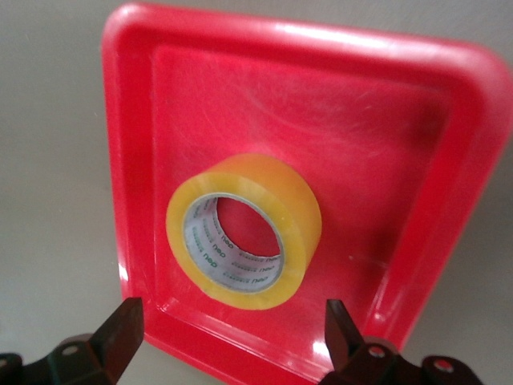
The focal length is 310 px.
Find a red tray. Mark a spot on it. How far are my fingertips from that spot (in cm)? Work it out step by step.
Where the fingertips would meet: at (238, 306), depth ~ 16.4 cm
Red tray: at (393, 123), depth ~ 19.9 cm
Ahead = object depth - fingertip depth = 19.9 - 16.4 = 3.5 cm
Right of the fingertips ~ 9.7 cm
Down from the fingertips ~ -10.5 cm
Total distance = sqrt(ahead**2 + right**2 + down**2) = sqrt(3.5**2 + 9.7**2 + (-10.5)**2) = 14.7 cm
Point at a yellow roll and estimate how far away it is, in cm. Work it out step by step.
Pixel: (243, 280)
Edge pixels: (183, 269), (314, 198)
Size in the image = sqrt((314 - 183)**2 + (269 - 198)**2) = 149 px
Physical size ~ 11.9 cm
Depth = focal length * physical size / size in the image = 310 * 11.9 / 149 = 24.8 cm
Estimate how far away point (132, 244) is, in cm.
30.4
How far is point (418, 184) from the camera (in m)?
0.21
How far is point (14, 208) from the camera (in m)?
0.41
